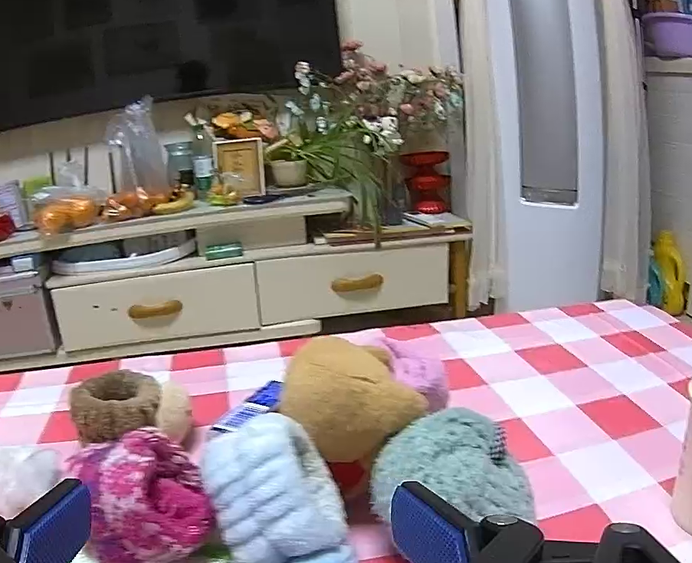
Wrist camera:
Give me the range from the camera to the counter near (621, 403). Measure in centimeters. 40.1 cm
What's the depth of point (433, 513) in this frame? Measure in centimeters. 10.7 cm
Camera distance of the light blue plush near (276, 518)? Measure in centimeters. 21.4 cm
